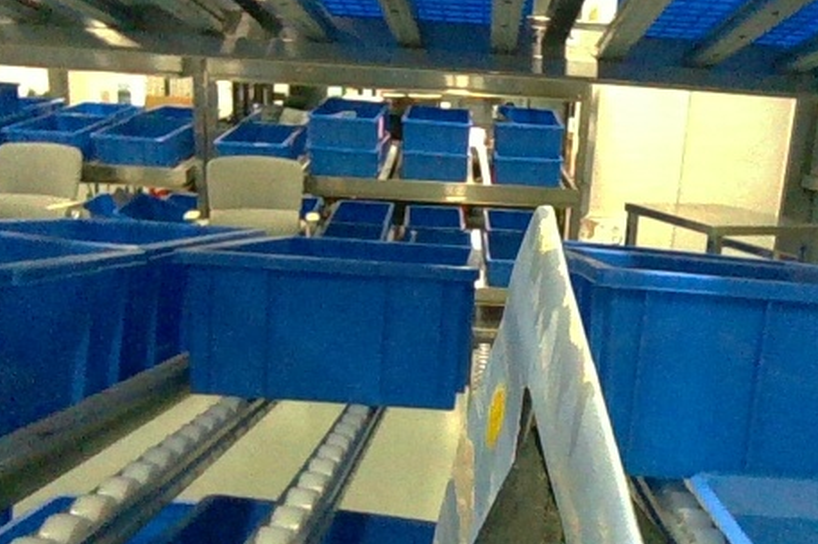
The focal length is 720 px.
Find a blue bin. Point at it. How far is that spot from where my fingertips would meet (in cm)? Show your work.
Where the fingertips would meet: at (553, 442), depth ≈ 10.1 cm
Blue bin: at (401, 294), depth ≈ 84.8 cm
Ahead = object depth - fingertip depth = 84.8 - 10.1 = 74.7 cm
Right of the fingertips ≈ -11.3 cm
Down from the fingertips ≈ -0.7 cm
Distance = sqrt(ahead^2 + right^2 + down^2) = sqrt(74.7^2 + (-11.3)^2 + (-0.7)^2) = 75.6 cm
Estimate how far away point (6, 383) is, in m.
0.573
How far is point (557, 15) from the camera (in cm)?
113.3
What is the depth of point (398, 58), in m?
1.100
